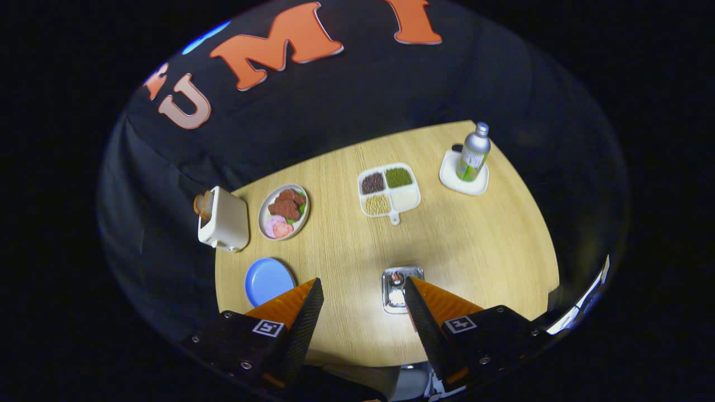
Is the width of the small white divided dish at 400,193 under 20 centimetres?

Yes.

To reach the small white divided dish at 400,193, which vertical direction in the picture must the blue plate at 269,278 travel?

up

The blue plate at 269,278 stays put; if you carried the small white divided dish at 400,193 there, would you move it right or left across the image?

left

